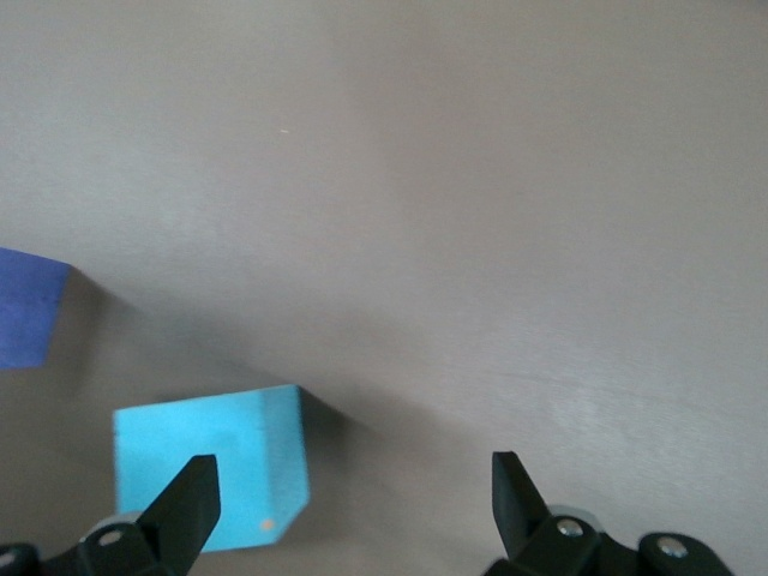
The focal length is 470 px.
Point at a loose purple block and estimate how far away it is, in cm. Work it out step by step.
Pixel: (27, 307)
Opposite edges: (34, 256), (34, 366)
Span in pixels = 366 - 256 = 110 px
True span ~ 6.0 cm
Distance = focal length * true span / span in pixels = 470 * 6.0 / 110 = 25.6 cm
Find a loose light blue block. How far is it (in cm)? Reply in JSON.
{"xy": [246, 456], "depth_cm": 18.1}
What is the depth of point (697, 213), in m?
0.244
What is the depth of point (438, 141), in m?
0.257
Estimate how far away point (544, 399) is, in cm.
23.4
